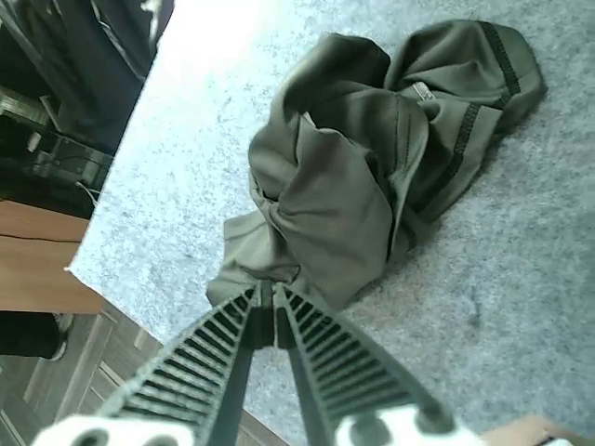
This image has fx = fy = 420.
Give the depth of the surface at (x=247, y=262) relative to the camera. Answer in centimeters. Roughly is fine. Somewhere near 31 cm.
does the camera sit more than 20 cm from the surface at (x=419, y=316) yep
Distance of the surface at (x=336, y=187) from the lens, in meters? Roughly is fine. About 0.23 m.
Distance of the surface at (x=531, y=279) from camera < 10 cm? nope
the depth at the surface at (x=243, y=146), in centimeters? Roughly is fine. Estimated at 37 cm.
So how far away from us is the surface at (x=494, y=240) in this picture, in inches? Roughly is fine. 10 in.
